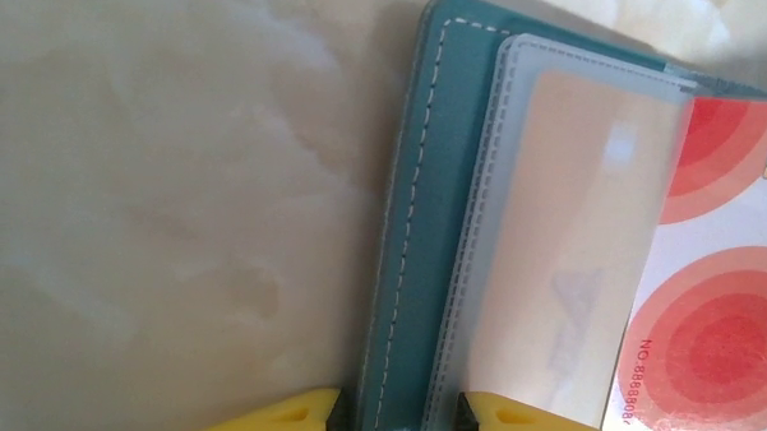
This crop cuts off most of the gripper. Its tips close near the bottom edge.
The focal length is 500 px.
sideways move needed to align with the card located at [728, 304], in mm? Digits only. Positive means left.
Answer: -74
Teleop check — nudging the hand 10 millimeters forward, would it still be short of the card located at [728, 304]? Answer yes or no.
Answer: yes
